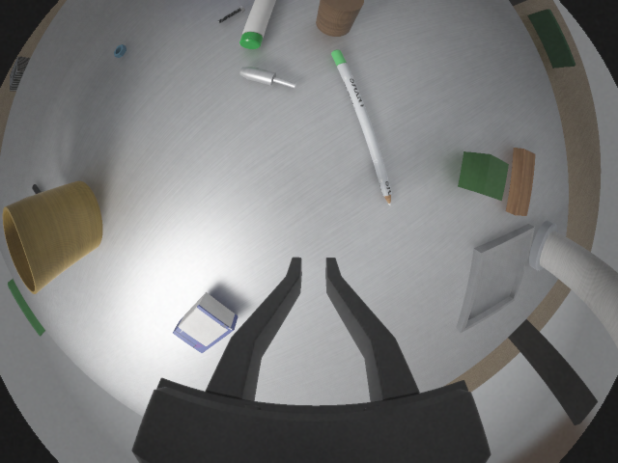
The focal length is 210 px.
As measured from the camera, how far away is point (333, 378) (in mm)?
263

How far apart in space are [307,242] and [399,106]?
14.1cm

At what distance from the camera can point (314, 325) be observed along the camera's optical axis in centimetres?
21.7

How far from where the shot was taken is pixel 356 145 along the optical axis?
0.15 metres

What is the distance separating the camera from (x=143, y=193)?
0.15 m

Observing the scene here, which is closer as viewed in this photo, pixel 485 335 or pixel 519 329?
pixel 485 335

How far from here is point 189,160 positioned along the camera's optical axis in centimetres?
14.9

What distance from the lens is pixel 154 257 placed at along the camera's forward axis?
0.580 feet

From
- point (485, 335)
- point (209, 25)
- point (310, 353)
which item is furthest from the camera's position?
point (485, 335)

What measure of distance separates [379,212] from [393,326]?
0.15 metres

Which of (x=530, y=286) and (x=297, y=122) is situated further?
(x=530, y=286)

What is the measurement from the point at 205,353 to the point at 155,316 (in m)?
0.08

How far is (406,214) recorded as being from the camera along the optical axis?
0.583ft

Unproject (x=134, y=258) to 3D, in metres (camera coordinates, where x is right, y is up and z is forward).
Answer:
(-0.191, -0.030, 0.176)

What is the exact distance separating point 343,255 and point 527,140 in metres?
0.30

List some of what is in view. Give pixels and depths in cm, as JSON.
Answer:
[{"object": "bolt", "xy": [232, 13], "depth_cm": 10.0}, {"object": "plug", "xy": [264, 76], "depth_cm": 12.2}, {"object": "pen", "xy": [364, 123], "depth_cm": 14.2}, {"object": "cylinder", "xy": [337, 15], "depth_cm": 9.0}, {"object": "block", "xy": [483, 175], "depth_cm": 13.5}, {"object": "marker", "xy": [257, 24], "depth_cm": 10.0}]

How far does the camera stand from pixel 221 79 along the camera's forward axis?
0.418 feet

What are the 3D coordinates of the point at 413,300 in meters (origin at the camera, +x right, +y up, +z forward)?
(0.121, -0.080, 0.216)
